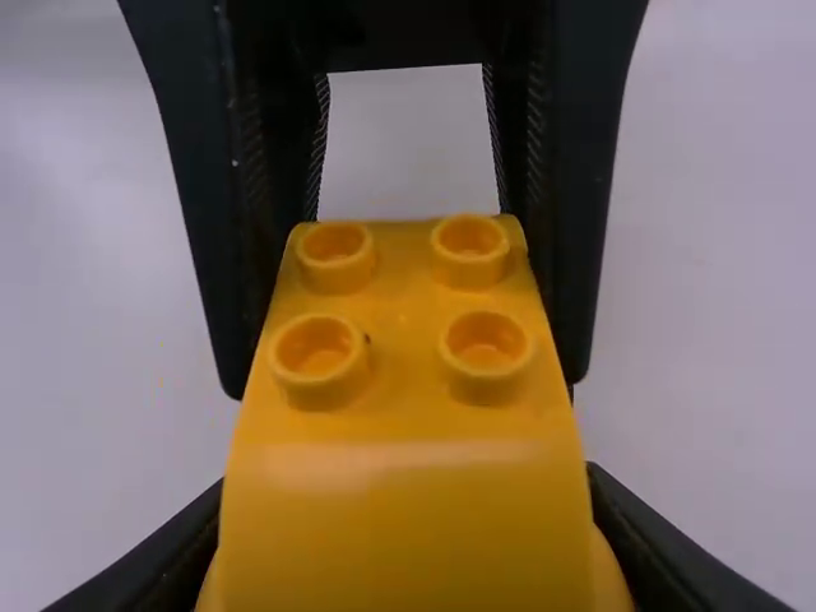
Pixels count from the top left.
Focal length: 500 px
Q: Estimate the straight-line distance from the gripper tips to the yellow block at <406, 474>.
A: 5cm, roughly.
